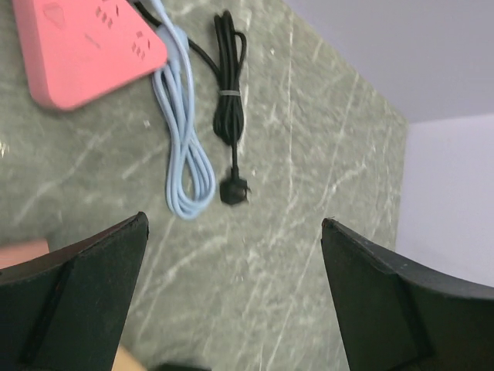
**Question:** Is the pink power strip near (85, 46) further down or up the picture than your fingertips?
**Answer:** The pink power strip near (85, 46) is further up in the picture.

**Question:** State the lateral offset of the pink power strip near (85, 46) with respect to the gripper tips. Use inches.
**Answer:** Around 5 inches to the left.

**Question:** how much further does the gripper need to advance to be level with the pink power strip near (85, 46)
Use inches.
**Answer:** About 6 inches along the axis.

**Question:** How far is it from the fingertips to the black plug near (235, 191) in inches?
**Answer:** Something like 10 inches.

